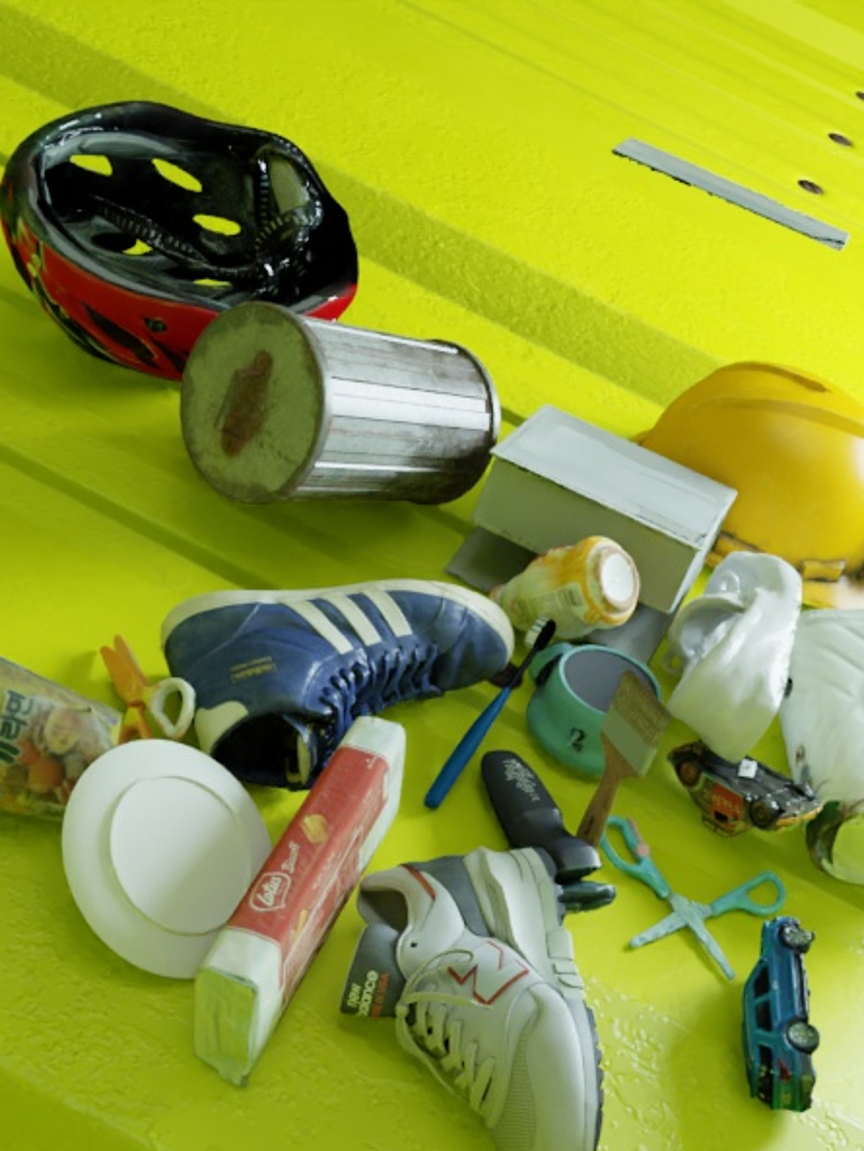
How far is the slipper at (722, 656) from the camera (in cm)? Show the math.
Edges: (770, 554), (714, 753)
True size parallel to the image plane ≈ 14.3 cm
Size in pixels = √((770 − 714)² + (753 − 554)²) = 207 px
Focal length ≈ 1780 px
Depth = focal length × true size / size in pixels = 1780 × 14.3 / 207 = 123.0 cm
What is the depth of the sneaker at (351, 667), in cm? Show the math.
Edges: (165, 663), (514, 641)
True size parallel to the image plane ≈ 21.5 cm
Size in pixels = √((514 − 165)² + (663 − 641)²) = 350 px
Depth = focal length × true size / size in pixels = 1780 × 21.5 / 350 = 109.3 cm
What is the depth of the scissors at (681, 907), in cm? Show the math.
Edges: (602, 842), (781, 908)
True size parallel to the image plane ≈ 12.1 cm
Size in pixels = √((781 − 602)² + (908 − 842)²) = 191 px
Depth = focal length × true size / size in pixels = 1780 × 12.1 / 191 = 112.8 cm
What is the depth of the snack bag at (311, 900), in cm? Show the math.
Edges: (395, 722), (201, 1060)
True size parallel to the image plane ≈ 21.6 cm
Size in pixels = √((395 − 201)² + (1060 − 722)²) = 390 px
Depth = focal length × true size / size in pixels = 1780 × 21.6 / 390 = 98.6 cm
